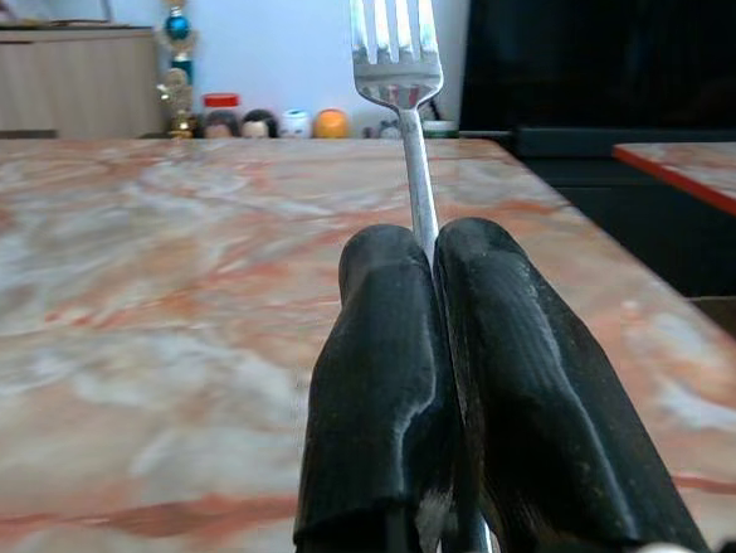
Q1. Which is the closer of the two, the point at 91,95 or the point at 612,333?
A1. the point at 612,333

Q2. Which is the closer of the two, the point at 536,291 or the point at 717,416?
A2. the point at 536,291

Q3. Which is the closer of the two, the point at 719,396 or the point at 311,277?
A3. the point at 719,396

Q4. What's the depth of the point at 702,178 in this frame?
A4. ~26.7 inches

